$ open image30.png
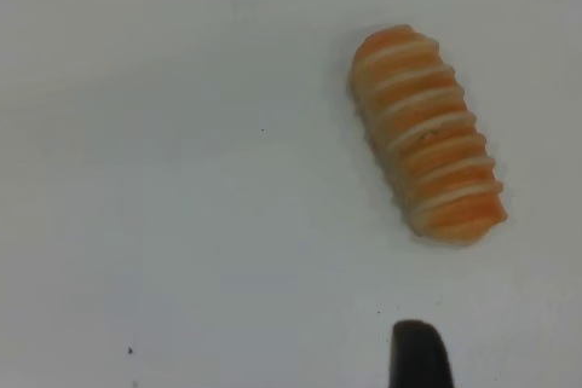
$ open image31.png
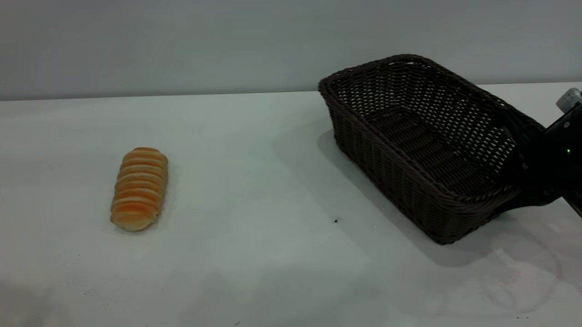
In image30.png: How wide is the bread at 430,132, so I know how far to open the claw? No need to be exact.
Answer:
about 7 cm
